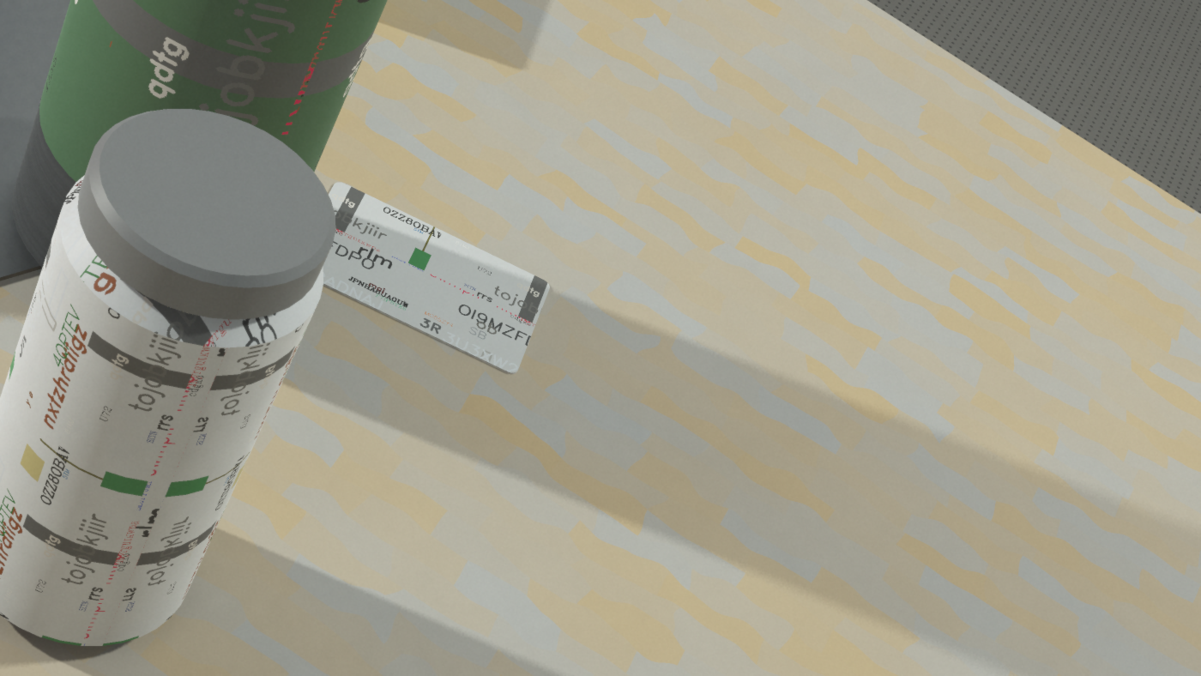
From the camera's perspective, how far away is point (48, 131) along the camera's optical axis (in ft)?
2.15

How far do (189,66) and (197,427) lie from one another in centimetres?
13.3

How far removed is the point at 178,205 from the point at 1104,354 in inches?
19.52

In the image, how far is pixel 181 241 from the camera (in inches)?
19.45

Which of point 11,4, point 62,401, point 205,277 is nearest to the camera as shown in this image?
point 205,277

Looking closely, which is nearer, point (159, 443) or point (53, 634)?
point (159, 443)

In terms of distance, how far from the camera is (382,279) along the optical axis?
2.424ft

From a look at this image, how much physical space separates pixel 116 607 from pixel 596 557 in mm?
175

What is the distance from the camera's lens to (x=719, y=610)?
695mm

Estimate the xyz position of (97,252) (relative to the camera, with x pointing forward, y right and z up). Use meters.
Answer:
(0.498, -0.118, 0.020)

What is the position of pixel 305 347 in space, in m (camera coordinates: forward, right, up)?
(0.702, -0.097, -0.003)

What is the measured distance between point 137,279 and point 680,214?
371mm

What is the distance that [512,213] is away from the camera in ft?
2.60

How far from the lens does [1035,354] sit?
0.87 m

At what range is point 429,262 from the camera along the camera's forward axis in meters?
0.76

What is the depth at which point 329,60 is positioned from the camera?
624 millimetres

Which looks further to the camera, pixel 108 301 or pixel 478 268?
pixel 478 268
